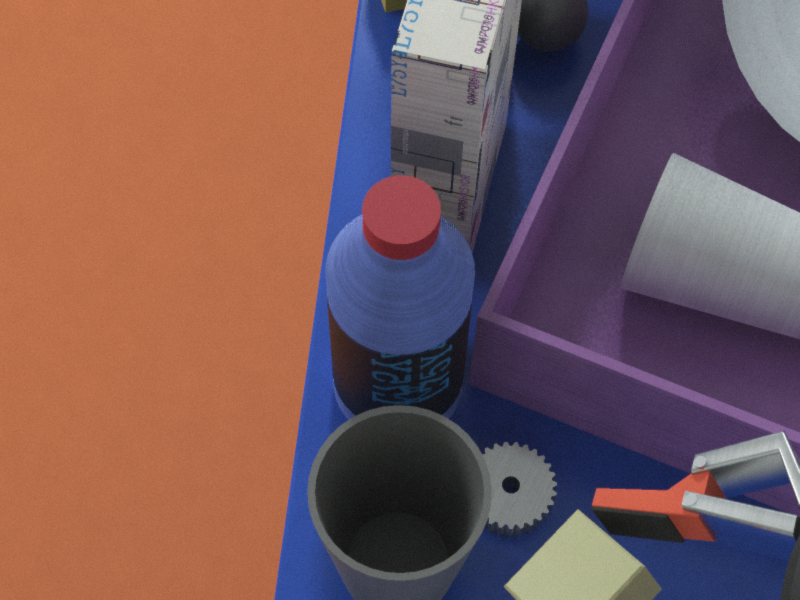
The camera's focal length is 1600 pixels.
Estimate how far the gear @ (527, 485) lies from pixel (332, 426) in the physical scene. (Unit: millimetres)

96

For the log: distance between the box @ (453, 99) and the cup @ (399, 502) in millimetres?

187

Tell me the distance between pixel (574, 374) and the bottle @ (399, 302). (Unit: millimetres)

108

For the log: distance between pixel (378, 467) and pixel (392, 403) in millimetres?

33

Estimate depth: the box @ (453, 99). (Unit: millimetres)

646

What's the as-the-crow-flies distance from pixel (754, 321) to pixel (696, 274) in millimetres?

38

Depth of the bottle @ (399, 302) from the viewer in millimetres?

632

